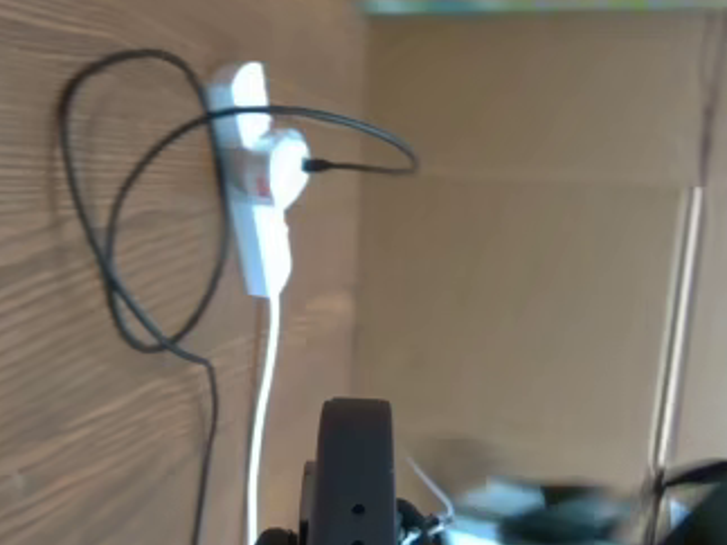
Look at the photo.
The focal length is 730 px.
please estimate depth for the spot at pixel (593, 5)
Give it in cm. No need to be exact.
98 centimetres.
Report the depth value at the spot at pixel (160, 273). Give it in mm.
502 millimetres.
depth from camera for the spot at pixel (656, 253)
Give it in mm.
997 millimetres.
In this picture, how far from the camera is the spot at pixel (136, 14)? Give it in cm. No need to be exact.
45 centimetres.
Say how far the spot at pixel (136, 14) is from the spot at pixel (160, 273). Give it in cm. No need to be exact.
17 centimetres.
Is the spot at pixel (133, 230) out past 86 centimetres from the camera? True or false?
False.
